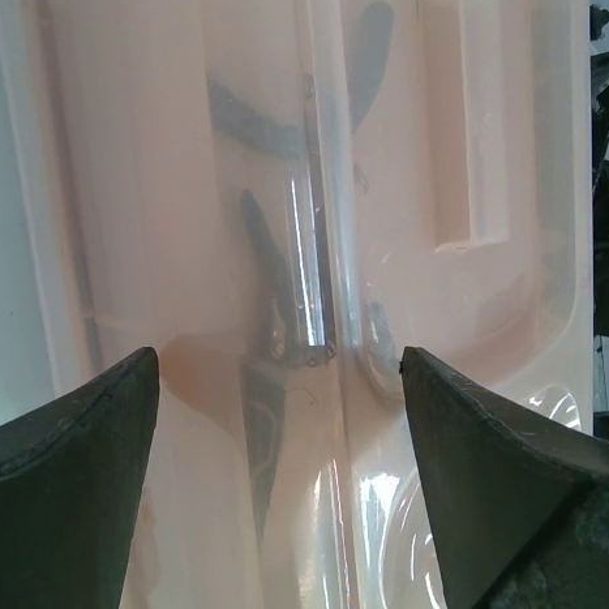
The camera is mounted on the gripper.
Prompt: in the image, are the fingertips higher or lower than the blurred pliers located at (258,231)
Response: In the image, the fingertips appear lower than the blurred pliers located at (258,231).

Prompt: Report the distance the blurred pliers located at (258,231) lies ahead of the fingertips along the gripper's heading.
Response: In the gripper's forward direction, the gap from the tips to the blurred pliers located at (258,231) measures 32 mm.

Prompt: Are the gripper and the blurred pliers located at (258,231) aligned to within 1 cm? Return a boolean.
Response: False

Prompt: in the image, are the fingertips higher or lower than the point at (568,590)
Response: In the image, the fingertips appear higher than the point at (568,590).

